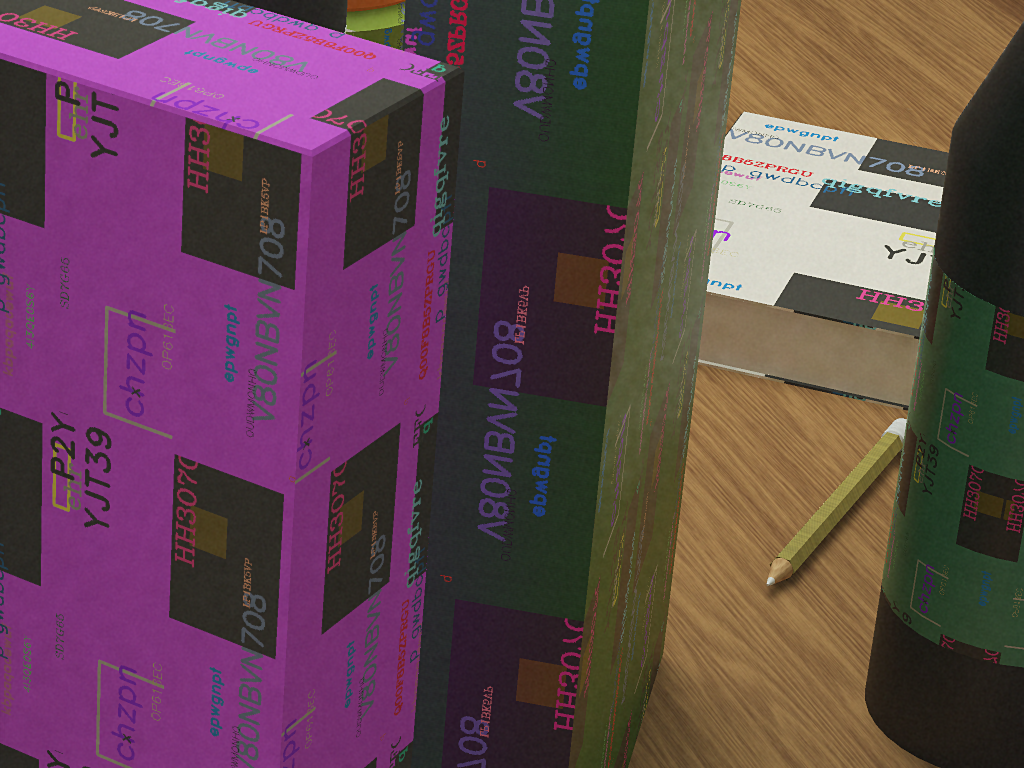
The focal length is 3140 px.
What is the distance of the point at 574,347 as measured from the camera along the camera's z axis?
70.2 centimetres

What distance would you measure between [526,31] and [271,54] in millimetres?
100

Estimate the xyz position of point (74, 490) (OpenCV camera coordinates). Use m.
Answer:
(-0.084, 0.021, 0.606)

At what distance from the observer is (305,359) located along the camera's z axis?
0.566m

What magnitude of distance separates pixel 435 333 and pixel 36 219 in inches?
3.16

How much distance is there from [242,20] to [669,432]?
29.8 cm

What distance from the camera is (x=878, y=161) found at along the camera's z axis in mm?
1250

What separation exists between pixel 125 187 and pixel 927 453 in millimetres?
380

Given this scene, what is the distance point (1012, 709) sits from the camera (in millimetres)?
910

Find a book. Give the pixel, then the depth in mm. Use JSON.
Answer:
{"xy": [821, 258], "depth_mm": 1164}

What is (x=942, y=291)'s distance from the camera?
2.880ft

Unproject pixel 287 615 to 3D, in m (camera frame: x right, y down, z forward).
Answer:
(-0.042, 0.043, 0.590)

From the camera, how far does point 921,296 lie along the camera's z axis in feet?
3.747

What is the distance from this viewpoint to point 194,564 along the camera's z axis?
597 mm

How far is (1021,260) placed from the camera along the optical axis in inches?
33.46

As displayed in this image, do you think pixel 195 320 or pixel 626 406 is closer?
pixel 195 320

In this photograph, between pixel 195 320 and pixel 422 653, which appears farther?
pixel 422 653

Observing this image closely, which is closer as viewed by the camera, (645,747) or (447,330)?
(447,330)
